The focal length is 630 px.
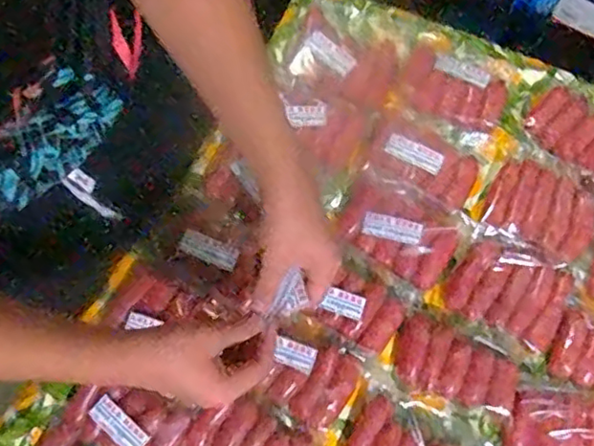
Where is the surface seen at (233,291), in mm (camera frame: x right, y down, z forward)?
(-73, 80, 736)

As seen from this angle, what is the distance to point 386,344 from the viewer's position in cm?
68.8

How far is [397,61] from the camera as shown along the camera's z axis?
776 millimetres

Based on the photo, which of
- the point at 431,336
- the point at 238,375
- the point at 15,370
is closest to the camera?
the point at 15,370

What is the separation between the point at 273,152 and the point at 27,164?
0.637ft

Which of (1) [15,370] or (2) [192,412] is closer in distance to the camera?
(1) [15,370]

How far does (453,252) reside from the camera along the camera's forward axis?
71.8 cm

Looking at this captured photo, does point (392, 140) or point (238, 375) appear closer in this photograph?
point (238, 375)

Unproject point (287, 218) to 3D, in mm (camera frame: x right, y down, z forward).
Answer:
(-8, -4, 550)

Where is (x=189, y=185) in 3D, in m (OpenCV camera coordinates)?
(-0.130, -0.046, 0.773)

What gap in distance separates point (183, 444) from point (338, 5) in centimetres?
55.9

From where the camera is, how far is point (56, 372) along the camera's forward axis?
1.651ft

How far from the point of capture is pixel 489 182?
74.4cm

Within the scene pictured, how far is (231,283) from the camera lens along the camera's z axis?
2.423 feet

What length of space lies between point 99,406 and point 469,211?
464 millimetres

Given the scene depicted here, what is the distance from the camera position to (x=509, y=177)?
2.424 ft

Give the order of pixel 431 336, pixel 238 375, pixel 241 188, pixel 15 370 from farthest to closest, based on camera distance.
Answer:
pixel 241 188 → pixel 431 336 → pixel 238 375 → pixel 15 370

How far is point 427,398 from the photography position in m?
0.682

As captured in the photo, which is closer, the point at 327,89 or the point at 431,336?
the point at 431,336

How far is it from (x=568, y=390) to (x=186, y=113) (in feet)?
1.797

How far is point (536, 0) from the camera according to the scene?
108.3 centimetres

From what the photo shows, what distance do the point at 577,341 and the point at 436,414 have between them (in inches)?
6.91

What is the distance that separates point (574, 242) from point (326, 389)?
1.079 feet
